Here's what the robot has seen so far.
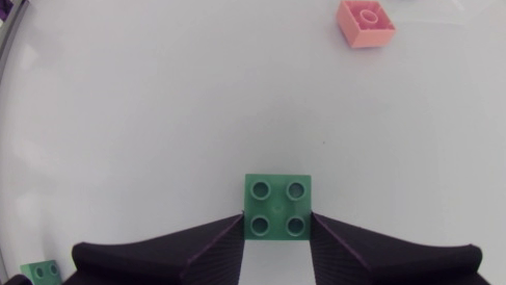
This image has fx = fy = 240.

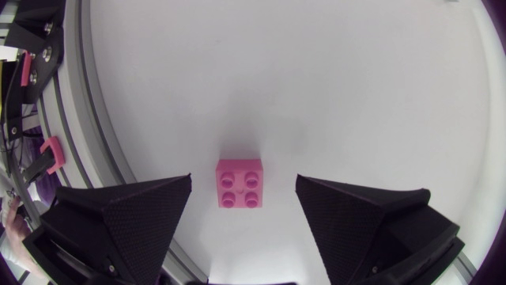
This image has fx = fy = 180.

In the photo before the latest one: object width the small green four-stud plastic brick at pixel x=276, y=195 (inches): 1.2
